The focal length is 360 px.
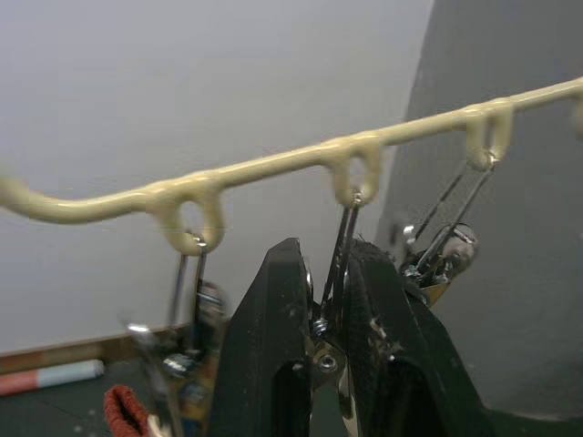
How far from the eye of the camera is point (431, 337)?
6.6cm

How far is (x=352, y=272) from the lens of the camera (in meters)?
0.081

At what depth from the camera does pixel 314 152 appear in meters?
0.090

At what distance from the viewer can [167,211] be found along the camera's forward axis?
0.274 feet

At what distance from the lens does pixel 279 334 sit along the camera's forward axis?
0.063 metres

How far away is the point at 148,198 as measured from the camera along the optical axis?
82mm

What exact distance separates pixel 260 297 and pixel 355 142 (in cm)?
4.5

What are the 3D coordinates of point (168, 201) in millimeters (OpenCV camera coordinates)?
(-27, -3, 83)

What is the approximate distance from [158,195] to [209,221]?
0.014 metres

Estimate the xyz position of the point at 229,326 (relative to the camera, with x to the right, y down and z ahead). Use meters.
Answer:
(-0.012, 0.022, 0.070)

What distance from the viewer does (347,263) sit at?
85mm

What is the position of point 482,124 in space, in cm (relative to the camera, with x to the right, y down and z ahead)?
(5.6, -2.6, 10.1)

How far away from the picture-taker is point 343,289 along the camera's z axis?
8.5cm

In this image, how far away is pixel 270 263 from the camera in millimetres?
81

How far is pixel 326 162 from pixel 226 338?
4.8cm
